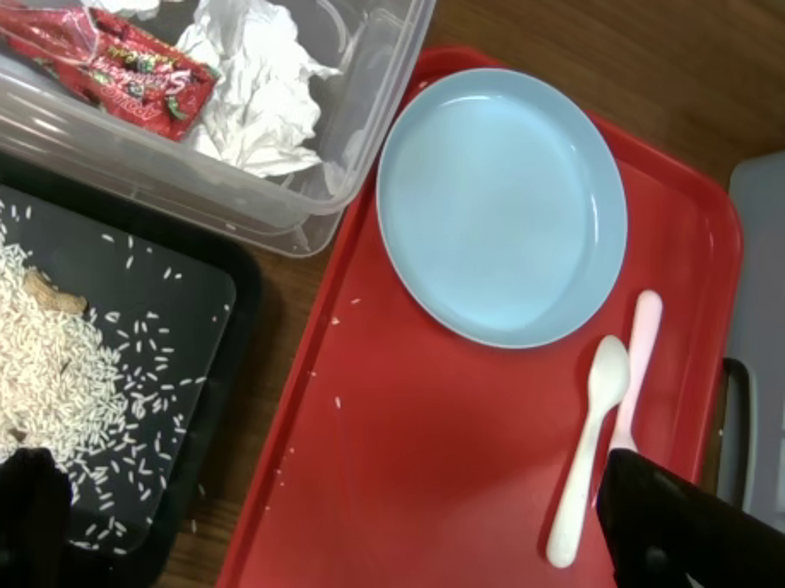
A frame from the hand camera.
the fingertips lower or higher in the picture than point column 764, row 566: higher
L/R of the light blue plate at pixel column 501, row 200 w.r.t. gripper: right
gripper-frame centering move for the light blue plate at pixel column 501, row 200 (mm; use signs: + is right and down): [114, 45]
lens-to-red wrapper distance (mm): 301
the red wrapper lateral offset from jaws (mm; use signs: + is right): -114
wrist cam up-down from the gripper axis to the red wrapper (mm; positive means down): -42
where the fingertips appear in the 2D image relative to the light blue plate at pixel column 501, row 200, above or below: below
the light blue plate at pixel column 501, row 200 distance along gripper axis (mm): 295
